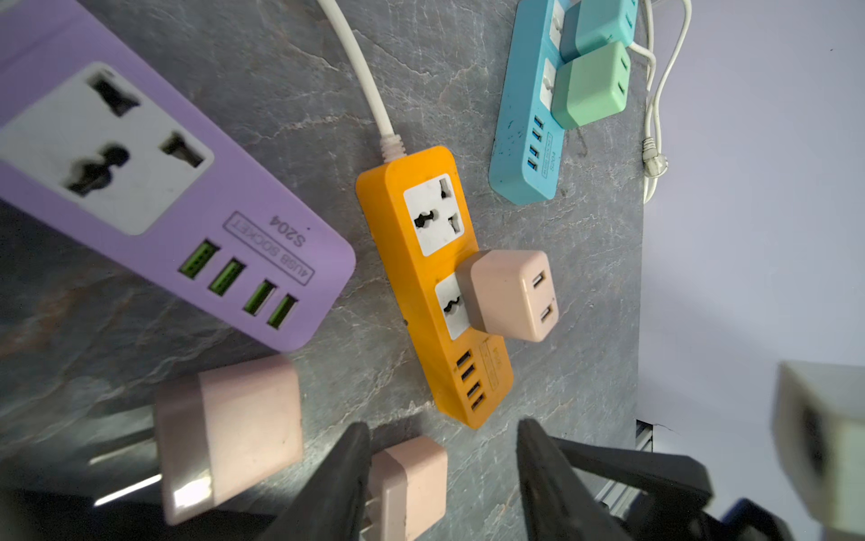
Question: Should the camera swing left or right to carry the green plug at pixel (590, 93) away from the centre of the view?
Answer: left

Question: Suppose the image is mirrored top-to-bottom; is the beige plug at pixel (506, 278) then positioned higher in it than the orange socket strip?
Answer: no

